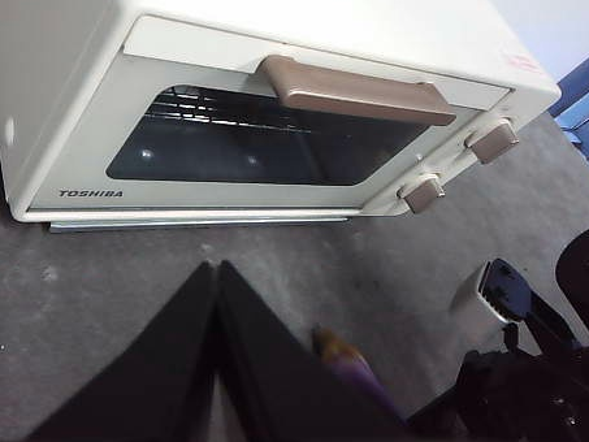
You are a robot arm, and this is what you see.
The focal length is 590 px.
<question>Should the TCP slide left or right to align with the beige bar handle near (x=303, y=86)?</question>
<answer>Right!</answer>
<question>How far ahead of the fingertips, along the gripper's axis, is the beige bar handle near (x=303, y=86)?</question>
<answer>16.8 cm or so.</answer>
